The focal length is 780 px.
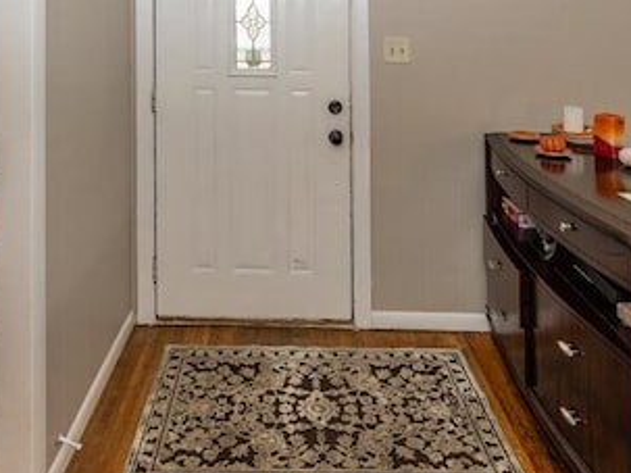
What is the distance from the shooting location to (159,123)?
3.62 metres

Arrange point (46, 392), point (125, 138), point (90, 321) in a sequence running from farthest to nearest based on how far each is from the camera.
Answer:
point (125, 138) → point (90, 321) → point (46, 392)

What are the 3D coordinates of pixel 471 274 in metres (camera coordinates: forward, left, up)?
(3.87, -0.72, -0.17)

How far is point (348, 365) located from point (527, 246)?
2.94 feet

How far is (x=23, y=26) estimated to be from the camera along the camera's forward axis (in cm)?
195

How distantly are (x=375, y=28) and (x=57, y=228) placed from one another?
198 cm

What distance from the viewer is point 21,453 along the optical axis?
2.08 meters

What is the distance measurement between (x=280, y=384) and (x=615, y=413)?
1351mm

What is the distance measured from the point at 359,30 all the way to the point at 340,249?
1.03 meters

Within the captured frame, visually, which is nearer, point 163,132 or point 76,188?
point 76,188

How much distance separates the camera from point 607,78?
3.78 meters

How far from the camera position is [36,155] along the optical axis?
2007 mm

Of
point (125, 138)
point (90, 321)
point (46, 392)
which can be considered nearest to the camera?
point (46, 392)

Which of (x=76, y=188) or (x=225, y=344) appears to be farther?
(x=225, y=344)

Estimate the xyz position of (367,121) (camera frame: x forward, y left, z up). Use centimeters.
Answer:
(369, -23, 54)

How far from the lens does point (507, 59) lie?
12.2ft

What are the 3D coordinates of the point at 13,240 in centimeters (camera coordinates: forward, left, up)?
(200, 81, -1)

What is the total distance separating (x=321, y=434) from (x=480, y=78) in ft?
6.15

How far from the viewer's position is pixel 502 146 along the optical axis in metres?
3.37

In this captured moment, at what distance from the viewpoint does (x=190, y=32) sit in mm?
3578

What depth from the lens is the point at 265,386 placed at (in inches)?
121

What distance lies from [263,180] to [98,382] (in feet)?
4.26

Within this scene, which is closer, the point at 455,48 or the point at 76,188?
the point at 76,188
